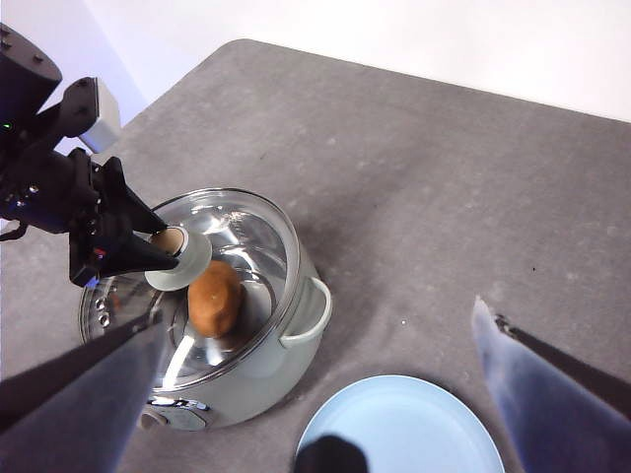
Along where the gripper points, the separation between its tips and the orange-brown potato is 31 cm.
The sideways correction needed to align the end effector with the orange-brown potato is 12 cm to the left.
